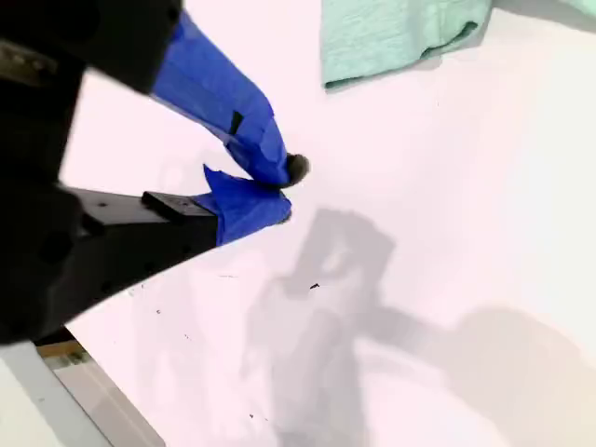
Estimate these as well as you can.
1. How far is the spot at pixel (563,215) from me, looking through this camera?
13.2 cm
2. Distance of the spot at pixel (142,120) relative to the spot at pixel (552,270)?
26.2 cm
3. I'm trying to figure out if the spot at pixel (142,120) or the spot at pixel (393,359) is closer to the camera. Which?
the spot at pixel (393,359)
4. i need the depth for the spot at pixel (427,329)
15.3 cm
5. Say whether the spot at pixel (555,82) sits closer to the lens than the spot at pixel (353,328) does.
yes
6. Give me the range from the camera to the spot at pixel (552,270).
13.2 cm
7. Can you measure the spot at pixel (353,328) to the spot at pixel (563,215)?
9.2 cm
